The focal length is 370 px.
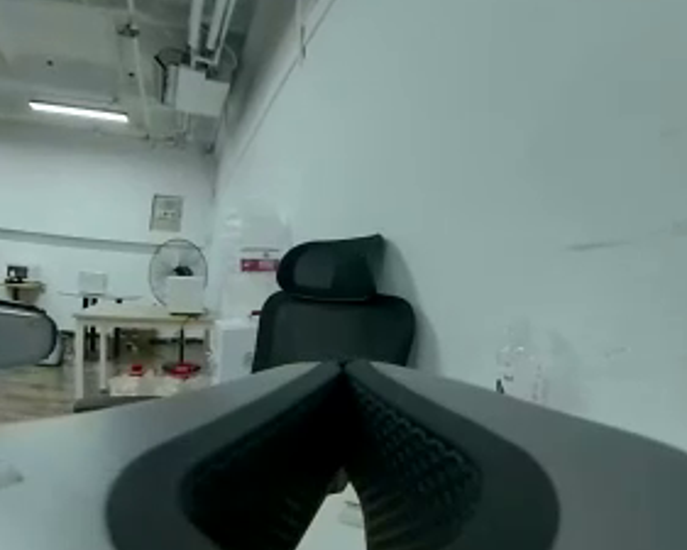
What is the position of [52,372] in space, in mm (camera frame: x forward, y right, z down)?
(2994, -2678, 1029)

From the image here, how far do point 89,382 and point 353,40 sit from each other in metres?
3.56

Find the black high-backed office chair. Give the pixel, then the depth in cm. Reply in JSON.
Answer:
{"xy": [331, 306], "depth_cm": 91.3}

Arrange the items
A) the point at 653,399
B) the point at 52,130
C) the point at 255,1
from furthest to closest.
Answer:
1. the point at 52,130
2. the point at 255,1
3. the point at 653,399

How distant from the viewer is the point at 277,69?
6.397 feet

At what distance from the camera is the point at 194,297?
244.8 centimetres

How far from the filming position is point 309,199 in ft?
4.58

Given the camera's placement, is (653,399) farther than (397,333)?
No

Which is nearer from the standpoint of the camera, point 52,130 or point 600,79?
point 600,79

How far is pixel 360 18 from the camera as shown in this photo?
39.00 inches

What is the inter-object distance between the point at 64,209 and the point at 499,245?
17.812 ft

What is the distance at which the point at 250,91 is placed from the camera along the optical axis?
2772mm

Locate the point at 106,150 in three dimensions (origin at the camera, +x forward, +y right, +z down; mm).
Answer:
(4361, -3285, -1578)

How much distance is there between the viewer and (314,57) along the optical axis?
1389mm

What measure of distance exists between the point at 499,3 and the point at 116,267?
5.26 m

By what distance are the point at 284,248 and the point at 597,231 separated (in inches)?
51.38

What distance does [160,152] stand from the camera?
4678 millimetres

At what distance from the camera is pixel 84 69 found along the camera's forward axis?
3333mm
